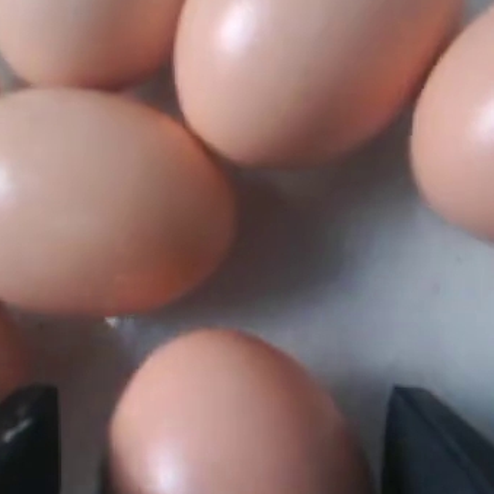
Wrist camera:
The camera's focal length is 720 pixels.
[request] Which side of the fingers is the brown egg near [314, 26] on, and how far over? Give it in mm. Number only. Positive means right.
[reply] +13
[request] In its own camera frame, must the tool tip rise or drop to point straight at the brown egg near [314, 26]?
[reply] up
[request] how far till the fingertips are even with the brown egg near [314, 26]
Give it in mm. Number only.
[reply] 12
